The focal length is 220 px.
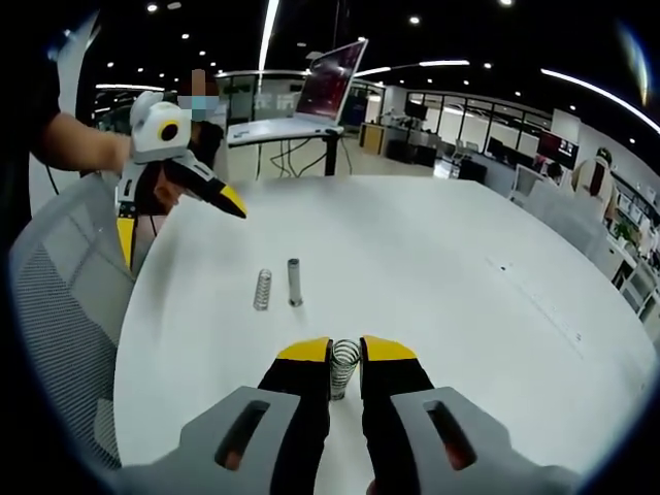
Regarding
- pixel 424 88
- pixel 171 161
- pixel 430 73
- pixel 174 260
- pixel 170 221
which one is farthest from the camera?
pixel 424 88

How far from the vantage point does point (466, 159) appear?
3.977 meters

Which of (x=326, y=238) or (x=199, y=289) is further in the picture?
(x=326, y=238)

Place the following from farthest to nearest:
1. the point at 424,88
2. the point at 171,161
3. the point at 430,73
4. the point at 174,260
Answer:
the point at 424,88 > the point at 430,73 > the point at 174,260 > the point at 171,161

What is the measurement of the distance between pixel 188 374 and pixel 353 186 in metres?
0.554

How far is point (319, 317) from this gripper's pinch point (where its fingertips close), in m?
0.101

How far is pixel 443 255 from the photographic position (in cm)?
34.5

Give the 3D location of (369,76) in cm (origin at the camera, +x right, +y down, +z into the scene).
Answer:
(89.7, -481.0, 490.7)

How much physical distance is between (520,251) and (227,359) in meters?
0.592

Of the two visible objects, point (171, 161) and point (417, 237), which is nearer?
point (171, 161)

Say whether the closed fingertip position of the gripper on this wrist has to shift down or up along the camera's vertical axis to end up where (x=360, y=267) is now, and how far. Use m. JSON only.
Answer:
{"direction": "up", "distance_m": 0.030}

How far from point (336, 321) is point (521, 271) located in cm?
38.2

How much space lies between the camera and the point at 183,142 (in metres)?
0.185

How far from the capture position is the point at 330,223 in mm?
394

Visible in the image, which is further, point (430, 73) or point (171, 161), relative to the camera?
point (430, 73)

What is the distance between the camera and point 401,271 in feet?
0.979

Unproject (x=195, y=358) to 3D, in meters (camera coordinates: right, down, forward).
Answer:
(-0.136, 0.109, 0.154)

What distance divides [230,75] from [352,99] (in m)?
3.388

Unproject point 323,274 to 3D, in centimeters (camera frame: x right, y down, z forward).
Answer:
(-1.9, 3.9, 27.8)

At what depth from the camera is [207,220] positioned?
1.197ft

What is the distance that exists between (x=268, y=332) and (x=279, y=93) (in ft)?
19.879

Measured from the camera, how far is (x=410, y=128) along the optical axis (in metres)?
4.483

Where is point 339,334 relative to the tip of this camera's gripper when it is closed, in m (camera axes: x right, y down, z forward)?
(-0.003, 0.028, 0.080)

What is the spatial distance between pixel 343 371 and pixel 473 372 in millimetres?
155

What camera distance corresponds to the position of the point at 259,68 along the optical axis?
3.988 m

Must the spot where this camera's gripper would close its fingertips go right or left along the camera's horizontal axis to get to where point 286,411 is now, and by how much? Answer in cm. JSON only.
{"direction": "left", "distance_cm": 2.0}

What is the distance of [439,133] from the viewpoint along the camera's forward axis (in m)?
5.083
